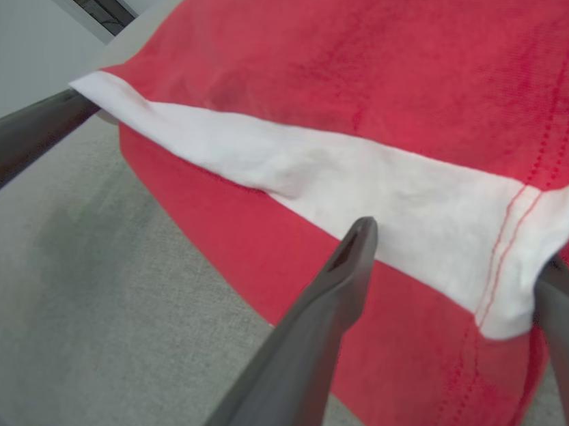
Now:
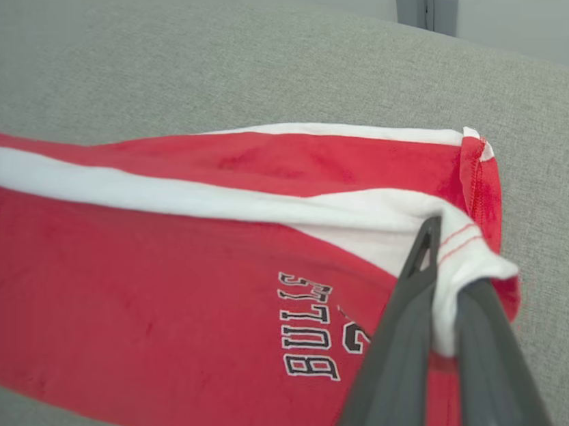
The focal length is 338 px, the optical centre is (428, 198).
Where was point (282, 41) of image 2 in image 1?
out of view
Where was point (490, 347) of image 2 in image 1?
on the gripper
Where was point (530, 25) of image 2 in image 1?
out of view
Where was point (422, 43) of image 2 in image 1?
out of view
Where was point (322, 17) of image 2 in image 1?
out of view
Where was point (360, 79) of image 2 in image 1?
out of view
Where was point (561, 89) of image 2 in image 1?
out of view
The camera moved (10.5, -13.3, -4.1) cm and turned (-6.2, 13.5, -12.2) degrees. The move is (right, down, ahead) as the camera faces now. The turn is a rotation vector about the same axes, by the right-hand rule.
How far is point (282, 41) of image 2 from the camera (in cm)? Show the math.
Match in image 1: out of view, so can't triangulate
Estimated depth ≈ 29.6 cm
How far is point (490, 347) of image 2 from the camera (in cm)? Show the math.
Match in image 1: it moves with the camera, so can't triangulate
Estimated depth ≈ 6.2 cm
